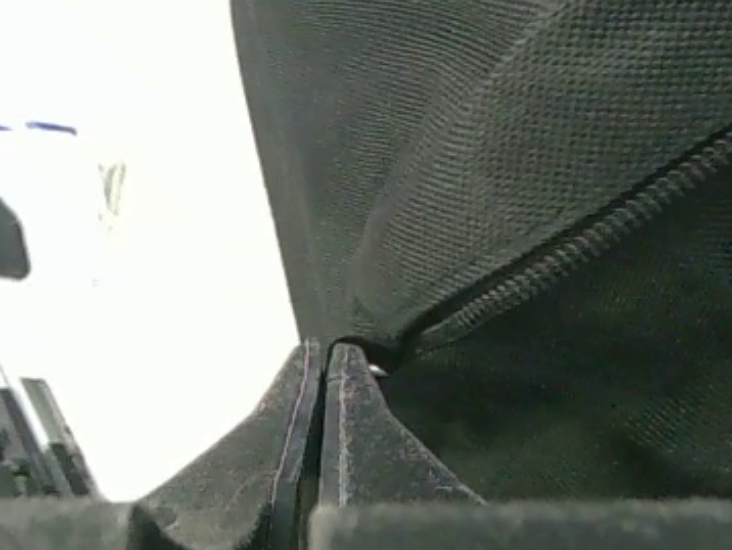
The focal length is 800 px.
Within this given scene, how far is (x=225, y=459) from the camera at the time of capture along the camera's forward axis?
0.092m

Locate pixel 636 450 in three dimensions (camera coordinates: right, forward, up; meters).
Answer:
(0.050, 0.150, -0.033)

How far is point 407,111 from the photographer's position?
17.0cm

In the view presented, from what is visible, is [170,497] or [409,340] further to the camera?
[409,340]

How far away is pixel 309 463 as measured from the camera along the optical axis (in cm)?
9.4

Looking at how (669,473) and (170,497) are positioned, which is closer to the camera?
(170,497)

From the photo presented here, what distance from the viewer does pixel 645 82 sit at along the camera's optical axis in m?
0.111

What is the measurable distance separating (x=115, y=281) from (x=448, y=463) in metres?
0.322

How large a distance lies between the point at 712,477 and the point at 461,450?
5.3cm

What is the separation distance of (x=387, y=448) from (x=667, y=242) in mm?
62

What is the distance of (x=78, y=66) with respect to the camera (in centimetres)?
52.6

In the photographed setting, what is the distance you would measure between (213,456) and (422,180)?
0.066 meters

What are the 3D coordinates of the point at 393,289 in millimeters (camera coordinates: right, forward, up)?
(5, 145, -3)

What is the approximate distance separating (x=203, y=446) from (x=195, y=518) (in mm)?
307

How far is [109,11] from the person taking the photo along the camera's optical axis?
0.494 m

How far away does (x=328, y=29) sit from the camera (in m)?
0.187

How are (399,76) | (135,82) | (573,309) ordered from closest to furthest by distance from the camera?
1. (573,309)
2. (399,76)
3. (135,82)

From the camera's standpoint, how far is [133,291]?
43.4 cm

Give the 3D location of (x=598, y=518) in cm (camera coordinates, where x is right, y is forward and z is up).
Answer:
(0.9, 3.3, -1.0)

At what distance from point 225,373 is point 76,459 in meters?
0.174

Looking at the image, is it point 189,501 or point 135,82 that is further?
point 135,82

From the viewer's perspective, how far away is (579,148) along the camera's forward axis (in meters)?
0.117

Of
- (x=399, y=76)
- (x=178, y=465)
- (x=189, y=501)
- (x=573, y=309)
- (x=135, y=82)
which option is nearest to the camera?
(x=189, y=501)
